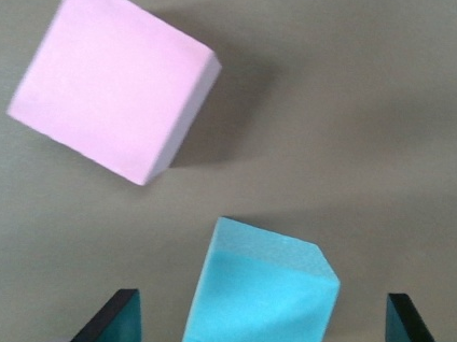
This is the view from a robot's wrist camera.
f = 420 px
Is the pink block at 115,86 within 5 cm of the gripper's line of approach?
no
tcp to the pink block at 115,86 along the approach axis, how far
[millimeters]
7 mm
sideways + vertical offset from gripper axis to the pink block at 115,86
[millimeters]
left by 58 mm, up by 89 mm
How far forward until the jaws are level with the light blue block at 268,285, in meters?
0.015 m
